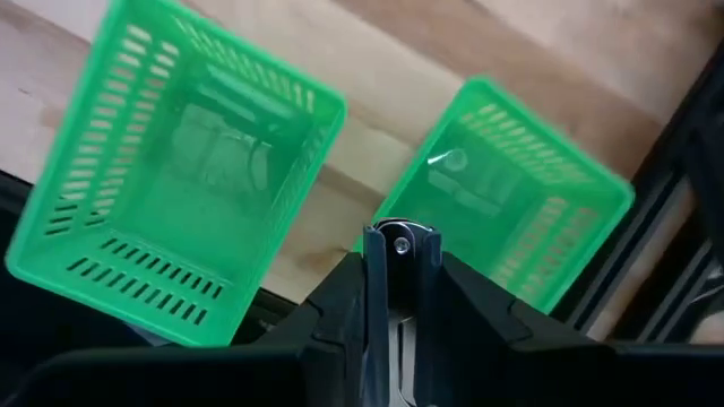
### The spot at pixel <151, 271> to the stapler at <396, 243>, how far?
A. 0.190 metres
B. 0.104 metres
A. 0.190 metres

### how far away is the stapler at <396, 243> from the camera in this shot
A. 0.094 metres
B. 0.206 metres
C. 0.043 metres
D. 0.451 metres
A. 0.094 metres

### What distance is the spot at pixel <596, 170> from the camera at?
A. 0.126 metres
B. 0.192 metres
B. 0.192 metres

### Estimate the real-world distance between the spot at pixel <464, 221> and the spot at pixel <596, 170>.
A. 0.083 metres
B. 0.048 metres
A. 0.083 metres

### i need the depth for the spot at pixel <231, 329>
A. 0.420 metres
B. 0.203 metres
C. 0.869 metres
B. 0.203 metres

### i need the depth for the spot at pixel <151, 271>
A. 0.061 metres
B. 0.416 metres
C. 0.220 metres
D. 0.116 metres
C. 0.220 metres

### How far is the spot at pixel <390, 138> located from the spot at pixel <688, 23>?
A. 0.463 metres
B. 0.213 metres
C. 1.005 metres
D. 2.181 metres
B. 0.213 metres

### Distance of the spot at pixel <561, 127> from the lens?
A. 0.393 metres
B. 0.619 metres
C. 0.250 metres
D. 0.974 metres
C. 0.250 metres

